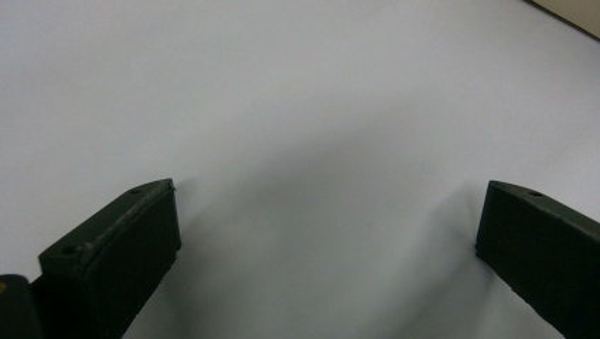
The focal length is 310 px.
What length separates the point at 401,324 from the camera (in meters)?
0.10

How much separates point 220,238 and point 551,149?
13.3cm

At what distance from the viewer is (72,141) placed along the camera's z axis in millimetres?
105

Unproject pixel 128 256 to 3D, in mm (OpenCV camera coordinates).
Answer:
(-37, 19, 66)

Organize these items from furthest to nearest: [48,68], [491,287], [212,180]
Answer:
[48,68] → [212,180] → [491,287]

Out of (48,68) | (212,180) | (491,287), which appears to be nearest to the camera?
(491,287)

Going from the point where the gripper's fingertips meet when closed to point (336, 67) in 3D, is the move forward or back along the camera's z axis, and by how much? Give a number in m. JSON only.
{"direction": "forward", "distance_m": 0.022}

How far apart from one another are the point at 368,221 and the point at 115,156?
90 millimetres

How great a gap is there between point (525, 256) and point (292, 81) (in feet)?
0.34

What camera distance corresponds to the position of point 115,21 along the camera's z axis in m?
0.15

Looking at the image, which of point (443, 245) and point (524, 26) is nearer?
point (443, 245)

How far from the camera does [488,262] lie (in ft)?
0.29

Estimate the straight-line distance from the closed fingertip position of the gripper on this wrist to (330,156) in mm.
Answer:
14

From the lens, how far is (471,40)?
142 mm

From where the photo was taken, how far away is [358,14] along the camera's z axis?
148 mm

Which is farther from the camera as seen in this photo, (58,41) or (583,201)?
(58,41)

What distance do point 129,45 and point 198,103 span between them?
1.89 inches

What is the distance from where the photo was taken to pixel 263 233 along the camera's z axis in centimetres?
10.9

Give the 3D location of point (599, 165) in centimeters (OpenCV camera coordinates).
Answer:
(11.7, -0.1, 11.9)

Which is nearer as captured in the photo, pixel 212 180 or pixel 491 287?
pixel 491 287

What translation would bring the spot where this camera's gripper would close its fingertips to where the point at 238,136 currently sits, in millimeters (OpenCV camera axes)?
(-34, -21, 9)

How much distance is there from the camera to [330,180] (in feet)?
0.38

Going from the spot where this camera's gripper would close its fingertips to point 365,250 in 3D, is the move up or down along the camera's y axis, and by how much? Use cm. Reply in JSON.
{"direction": "down", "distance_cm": 2.1}

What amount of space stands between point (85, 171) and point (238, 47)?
0.08m

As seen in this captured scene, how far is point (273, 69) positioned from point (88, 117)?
8.0cm

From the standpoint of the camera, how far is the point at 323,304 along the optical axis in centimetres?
10.1

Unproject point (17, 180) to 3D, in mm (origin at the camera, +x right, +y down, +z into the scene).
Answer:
(-92, 3, 99)
